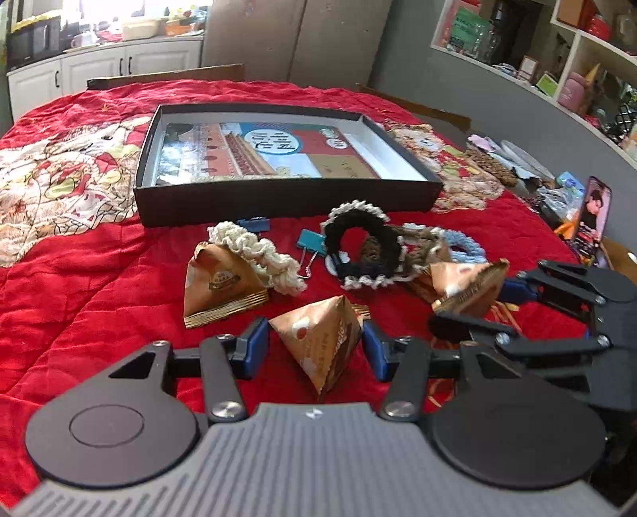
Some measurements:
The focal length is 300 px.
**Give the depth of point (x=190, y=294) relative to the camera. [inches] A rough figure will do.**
Approximately 7 in.

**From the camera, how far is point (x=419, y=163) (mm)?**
Approximately 356 mm.

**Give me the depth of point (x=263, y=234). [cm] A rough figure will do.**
Approximately 25 cm.

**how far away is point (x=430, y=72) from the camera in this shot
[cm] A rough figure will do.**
Approximately 117 cm.

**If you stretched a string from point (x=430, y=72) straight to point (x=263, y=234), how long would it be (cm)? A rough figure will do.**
Approximately 139 cm.

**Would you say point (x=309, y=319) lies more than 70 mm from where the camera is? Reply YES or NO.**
YES.

